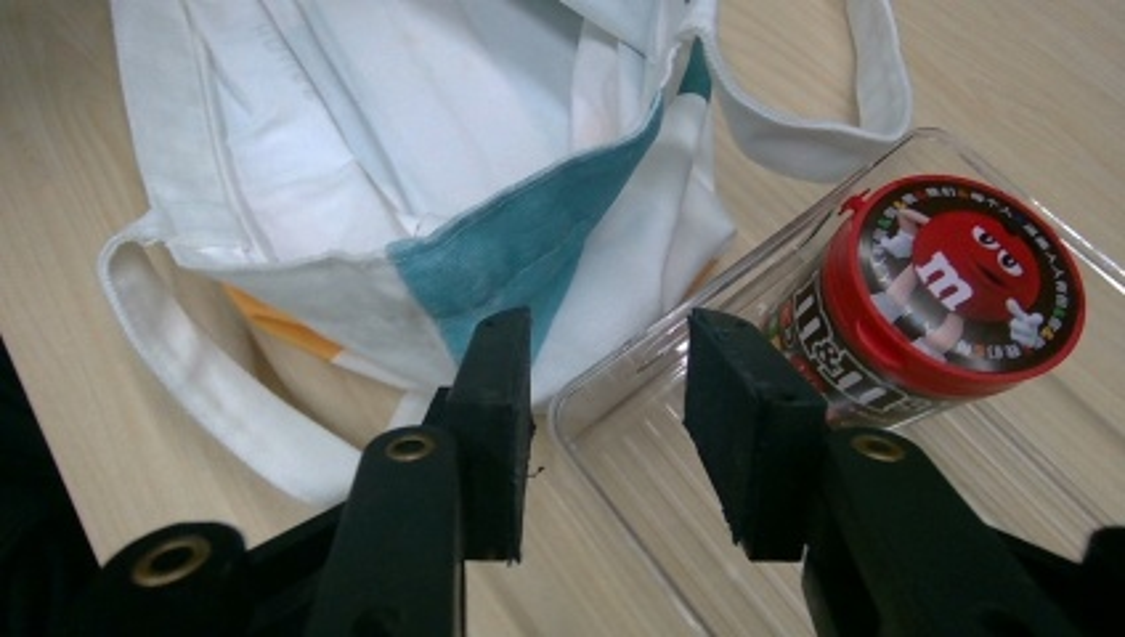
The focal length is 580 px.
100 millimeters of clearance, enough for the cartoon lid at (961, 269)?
Yes.

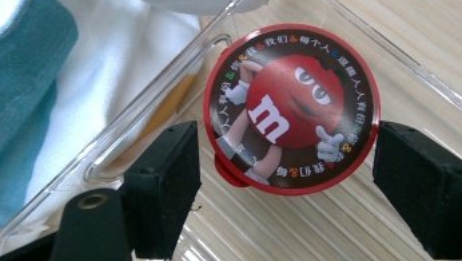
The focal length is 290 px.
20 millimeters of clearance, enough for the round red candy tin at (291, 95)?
No.

